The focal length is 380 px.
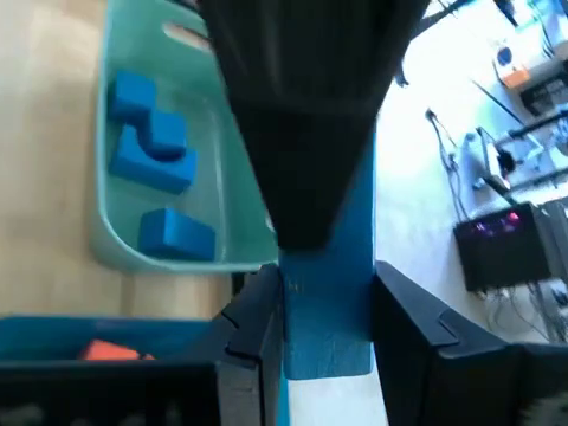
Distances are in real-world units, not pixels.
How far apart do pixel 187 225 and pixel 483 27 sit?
4179 millimetres

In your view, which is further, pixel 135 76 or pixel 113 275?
pixel 135 76

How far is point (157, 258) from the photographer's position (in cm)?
30.2

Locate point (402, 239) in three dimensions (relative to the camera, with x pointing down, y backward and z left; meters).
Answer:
(0.151, -2.170, -0.673)

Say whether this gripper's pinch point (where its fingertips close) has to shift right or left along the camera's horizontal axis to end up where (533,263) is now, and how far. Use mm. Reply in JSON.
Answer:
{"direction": "right", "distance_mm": 1419}

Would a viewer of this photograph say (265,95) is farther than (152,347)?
No

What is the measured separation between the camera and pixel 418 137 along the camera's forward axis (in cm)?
273.1

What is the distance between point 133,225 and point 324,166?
0.867 ft

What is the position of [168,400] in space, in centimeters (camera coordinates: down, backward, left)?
(1.8, -3.7, 1.1)

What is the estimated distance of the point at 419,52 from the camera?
3270 millimetres

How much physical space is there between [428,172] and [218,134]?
2.529m

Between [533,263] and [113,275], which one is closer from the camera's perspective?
[113,275]

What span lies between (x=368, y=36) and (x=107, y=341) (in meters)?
0.245

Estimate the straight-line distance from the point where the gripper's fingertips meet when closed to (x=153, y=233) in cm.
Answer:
21.5

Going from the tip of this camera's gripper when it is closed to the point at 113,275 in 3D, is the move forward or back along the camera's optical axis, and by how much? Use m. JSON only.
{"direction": "forward", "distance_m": 0.173}

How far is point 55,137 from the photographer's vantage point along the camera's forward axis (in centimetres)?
28.6

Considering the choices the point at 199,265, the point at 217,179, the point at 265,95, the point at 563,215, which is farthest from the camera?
the point at 563,215

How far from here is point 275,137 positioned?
67 mm

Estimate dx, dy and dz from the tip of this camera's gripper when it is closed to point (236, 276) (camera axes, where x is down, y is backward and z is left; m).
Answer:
(0.038, -0.235, 0.054)

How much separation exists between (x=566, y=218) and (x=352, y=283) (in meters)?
2.414

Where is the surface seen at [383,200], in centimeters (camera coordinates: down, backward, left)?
(-7.0, -216.7, -56.4)

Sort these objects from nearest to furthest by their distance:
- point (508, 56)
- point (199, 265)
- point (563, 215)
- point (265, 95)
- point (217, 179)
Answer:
point (265, 95) → point (199, 265) → point (217, 179) → point (563, 215) → point (508, 56)

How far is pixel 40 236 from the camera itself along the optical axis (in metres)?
0.259

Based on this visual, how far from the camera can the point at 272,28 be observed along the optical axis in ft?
0.199

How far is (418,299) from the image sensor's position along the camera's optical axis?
79 mm

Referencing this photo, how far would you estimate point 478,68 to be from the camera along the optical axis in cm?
376.5

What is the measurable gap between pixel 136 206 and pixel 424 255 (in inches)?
86.46
